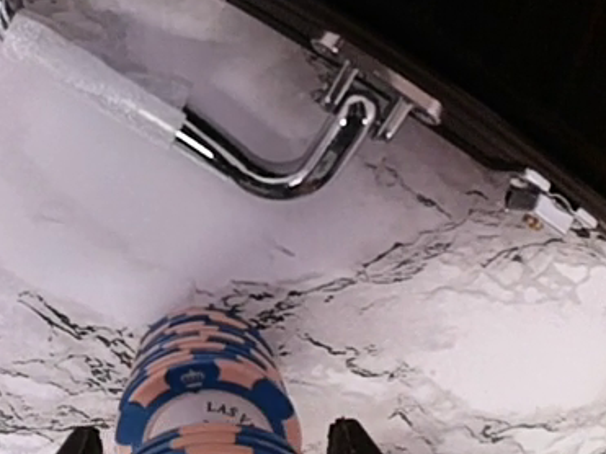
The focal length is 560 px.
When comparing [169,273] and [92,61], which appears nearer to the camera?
[92,61]

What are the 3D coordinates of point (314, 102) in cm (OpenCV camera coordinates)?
(0.3, -3.3, 15.0)

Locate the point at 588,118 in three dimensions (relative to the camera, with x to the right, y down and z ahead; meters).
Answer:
(0.081, -0.028, 0.142)

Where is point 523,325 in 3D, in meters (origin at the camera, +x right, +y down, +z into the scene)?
(0.070, 0.032, 0.168)

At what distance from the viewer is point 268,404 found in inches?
4.58

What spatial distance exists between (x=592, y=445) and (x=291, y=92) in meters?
0.163

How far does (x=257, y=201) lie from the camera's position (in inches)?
5.89

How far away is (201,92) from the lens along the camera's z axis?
0.143 meters

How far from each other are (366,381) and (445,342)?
2.6 cm

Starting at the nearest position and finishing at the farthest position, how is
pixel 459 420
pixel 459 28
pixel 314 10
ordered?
pixel 314 10
pixel 459 28
pixel 459 420

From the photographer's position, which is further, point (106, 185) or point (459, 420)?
point (459, 420)

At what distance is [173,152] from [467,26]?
8.4 cm

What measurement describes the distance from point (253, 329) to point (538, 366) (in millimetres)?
94

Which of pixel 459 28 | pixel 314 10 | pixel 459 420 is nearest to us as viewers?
pixel 314 10

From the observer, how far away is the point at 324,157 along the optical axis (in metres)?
0.134

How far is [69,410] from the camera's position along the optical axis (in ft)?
0.481

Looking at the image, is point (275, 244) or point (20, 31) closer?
point (20, 31)

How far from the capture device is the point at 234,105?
0.145 m

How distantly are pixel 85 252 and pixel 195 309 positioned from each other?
0.033 meters

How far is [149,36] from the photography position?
0.140 meters

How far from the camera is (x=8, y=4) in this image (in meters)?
0.121

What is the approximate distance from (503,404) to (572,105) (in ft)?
0.305

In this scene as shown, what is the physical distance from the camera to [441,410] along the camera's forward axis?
16.6 centimetres
